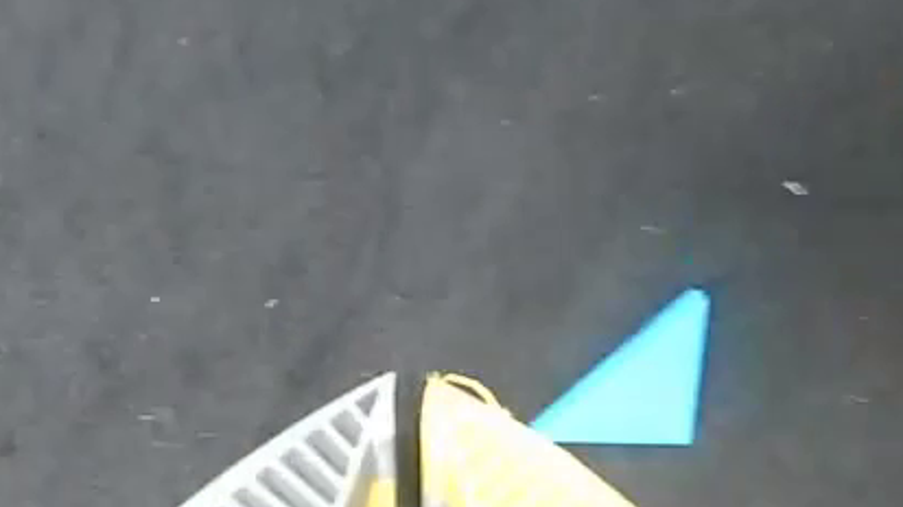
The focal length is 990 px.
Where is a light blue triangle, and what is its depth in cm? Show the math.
Pixel: (637, 379)
Edge pixels: (613, 352), (690, 444)
Size in the image = sqrt((690 - 613)^2 + (444 - 352)^2) = 120 px
Actual size ≈ 2.6 cm
Depth = focal length * actual size / size in the image = 990 * 2.6 / 120 = 21.4 cm
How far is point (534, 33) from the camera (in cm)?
19.4
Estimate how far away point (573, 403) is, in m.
0.212
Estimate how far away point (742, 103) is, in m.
0.198
